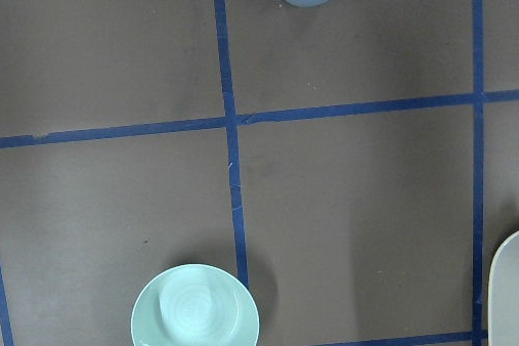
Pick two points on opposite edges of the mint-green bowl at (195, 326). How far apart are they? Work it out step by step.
True size ≈ 12.0 cm
Edge pixels: (131, 325), (258, 325)
Apparent size = 258 − 131 = 127 px
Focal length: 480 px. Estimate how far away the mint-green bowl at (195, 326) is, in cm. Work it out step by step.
Depth = focal length × true size / apparent size = 480 × 12.0 / 127 = 45.4 cm
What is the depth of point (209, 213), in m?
0.466
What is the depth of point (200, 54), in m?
0.441
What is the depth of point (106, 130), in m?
0.452
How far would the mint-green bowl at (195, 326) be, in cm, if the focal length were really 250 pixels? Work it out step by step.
Depth = focal length × true size / apparent size = 250 × 12.0 / 127 = 23.6 cm
